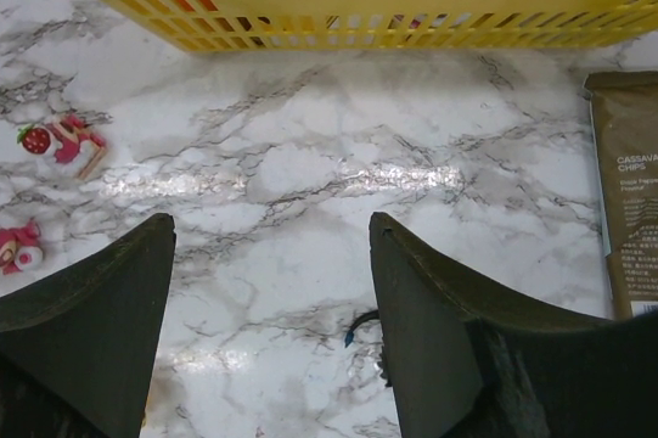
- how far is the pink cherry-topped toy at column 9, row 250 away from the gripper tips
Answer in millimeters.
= 333
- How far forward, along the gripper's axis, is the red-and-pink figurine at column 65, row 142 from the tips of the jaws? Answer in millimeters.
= 181
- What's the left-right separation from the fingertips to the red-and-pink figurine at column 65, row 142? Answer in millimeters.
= 175 to the left
